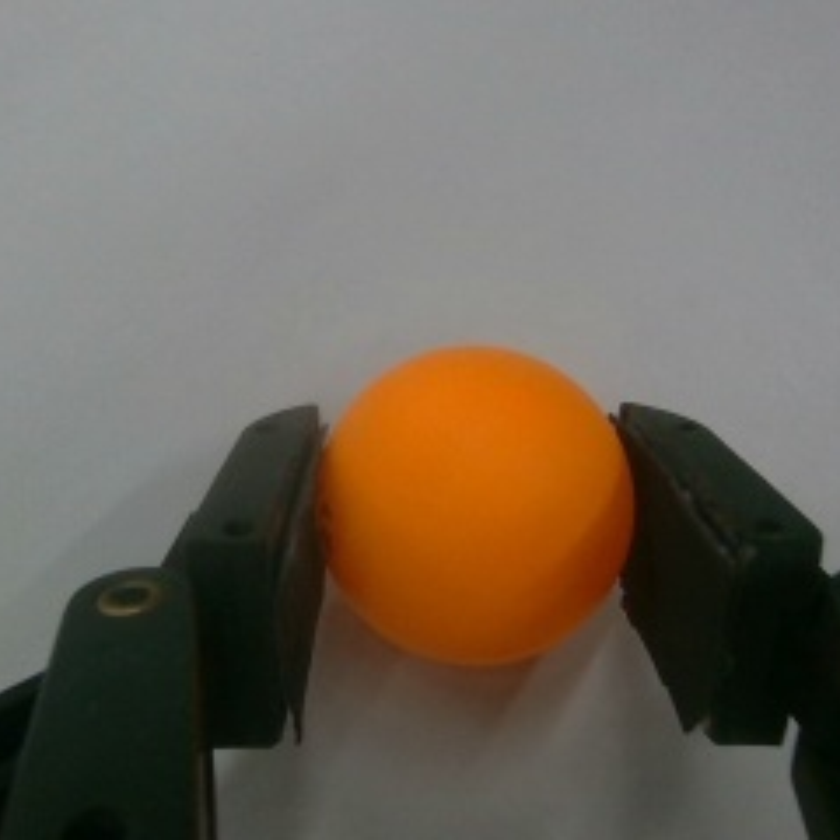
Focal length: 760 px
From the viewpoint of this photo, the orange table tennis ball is 7.1 centimeters away.
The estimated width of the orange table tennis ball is 3.3 centimeters.
